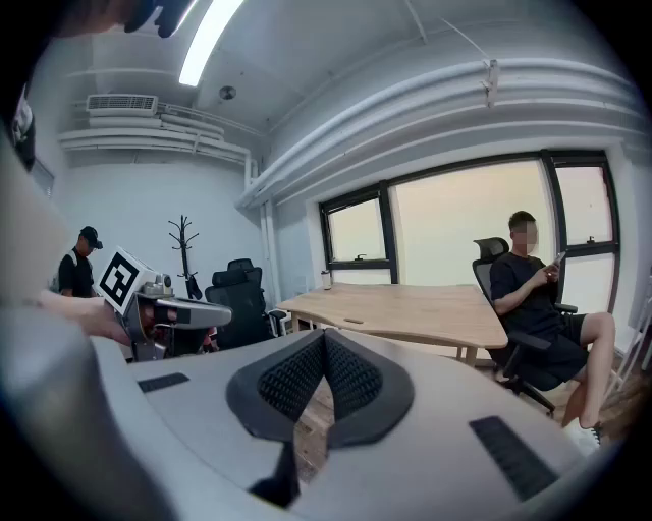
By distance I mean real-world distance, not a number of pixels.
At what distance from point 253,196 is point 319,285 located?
1.541 m

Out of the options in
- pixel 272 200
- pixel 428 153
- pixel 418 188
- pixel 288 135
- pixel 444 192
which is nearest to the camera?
pixel 428 153

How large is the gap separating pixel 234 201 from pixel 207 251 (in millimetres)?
852

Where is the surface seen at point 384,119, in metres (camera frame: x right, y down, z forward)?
(0.391, -0.950, 0.830)

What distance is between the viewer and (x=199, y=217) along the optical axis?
5.373 ft

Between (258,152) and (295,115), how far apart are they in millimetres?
891

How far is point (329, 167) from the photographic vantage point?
1489 millimetres

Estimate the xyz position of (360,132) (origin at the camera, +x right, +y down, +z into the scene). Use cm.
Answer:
(24.3, -94.1, 98.3)

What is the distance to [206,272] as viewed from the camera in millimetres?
1686

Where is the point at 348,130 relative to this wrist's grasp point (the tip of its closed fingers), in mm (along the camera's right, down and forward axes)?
(165, -1016, 884)

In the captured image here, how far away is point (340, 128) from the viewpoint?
0.971m

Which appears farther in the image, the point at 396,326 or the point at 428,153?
the point at 428,153

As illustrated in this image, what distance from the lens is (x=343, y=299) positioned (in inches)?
44.33

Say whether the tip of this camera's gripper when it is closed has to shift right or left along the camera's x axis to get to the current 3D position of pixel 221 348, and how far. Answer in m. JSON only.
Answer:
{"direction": "left", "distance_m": 0.898}

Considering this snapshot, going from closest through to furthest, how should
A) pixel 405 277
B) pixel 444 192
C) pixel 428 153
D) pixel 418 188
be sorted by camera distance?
pixel 428 153 < pixel 444 192 < pixel 418 188 < pixel 405 277

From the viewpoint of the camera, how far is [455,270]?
3.941 ft

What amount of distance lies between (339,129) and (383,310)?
1.305m

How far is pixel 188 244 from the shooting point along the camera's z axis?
1527 mm

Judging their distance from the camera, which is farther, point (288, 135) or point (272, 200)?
point (272, 200)

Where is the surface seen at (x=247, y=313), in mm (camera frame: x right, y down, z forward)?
(-766, 551, 1305)

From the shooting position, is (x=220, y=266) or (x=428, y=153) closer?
(x=428, y=153)

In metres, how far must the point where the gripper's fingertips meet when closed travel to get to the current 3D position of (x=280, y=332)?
1.288

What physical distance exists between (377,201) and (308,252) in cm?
103.1

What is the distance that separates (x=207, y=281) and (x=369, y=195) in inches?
89.23

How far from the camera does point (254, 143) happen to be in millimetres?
2088

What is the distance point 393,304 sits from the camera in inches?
35.31

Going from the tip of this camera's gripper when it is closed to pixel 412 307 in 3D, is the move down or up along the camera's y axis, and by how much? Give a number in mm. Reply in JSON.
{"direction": "down", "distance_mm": 249}
